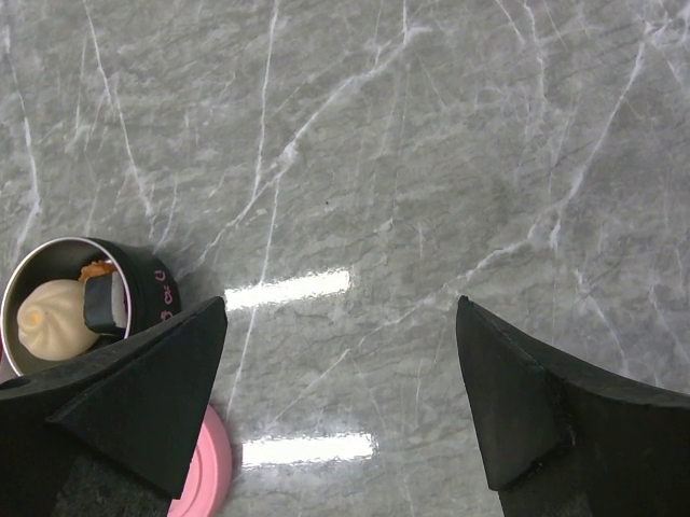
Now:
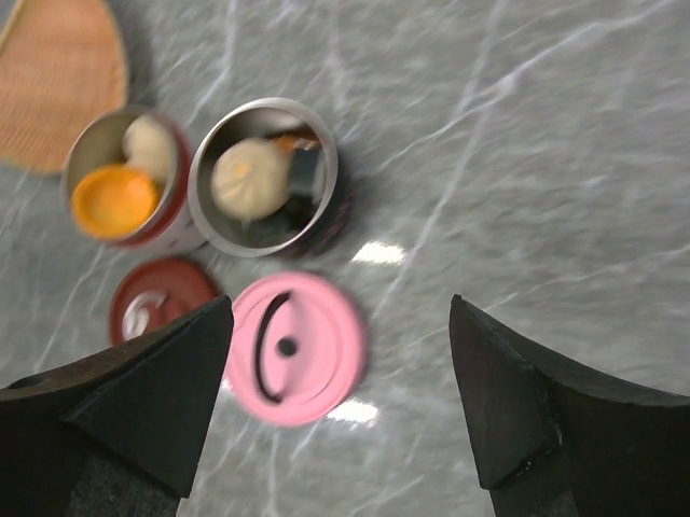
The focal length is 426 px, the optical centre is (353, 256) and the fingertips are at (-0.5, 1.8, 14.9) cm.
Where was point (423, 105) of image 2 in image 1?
[222, 191]
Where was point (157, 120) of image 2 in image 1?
out of view
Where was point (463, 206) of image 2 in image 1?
[280, 279]
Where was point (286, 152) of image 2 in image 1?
[82, 286]
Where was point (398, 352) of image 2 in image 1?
[260, 437]
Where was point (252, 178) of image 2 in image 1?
[49, 325]
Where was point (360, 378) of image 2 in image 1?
[232, 473]
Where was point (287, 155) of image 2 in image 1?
[83, 289]
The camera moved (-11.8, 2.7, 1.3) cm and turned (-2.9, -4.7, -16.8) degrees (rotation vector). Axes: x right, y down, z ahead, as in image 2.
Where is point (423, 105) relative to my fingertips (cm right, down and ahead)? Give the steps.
Match in image 1: (222, 191)
Lens distortion: small
With the camera's turn undone = (222, 191) rotated by (2.9, 4.7, 16.8) degrees = (285, 141)
Disparity in x = 285 - 423 = -138 px
Pixels from centre = 285 - 353 = -68 px
Depth = (focal length × move right - pixels from centre × move ahead) / disparity = (426 × (-11.8) - (-68) × 1.3) / (-138) = (-5026.8 - (-88.4)) / (-138) = -4938.4 / (-138) = 35.8 cm
Right of the camera = (x - centre x) × depth / focal length = (423 - 353) × 35.8 / 426 = 5.9 cm
Down from the camera = (y - centre y) × depth / focal length = (105 - 256) × 35.8 / 426 = -12.7 cm
From the fingertips = (right, down, depth) - fingertips = (5.9, -12.7, 35.8) - (-0.5, 1.8, 14.9) = (6.4, -14.5, 20.9) cm
Between the fingers? no
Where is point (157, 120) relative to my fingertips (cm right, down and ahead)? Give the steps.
Match in image 1: out of view, so can't triangulate
Depth ≈ 33.3 cm
Right of the camera ≈ -15.4 cm
Down from the camera ≈ -10.8 cm
From the fingertips = (right, down, depth) - fingertips = (-15.4, -10.8, 33.3) - (-0.5, 1.8, 14.9) = (-14.9, -12.6, 18.4) cm
Between the fingers? no
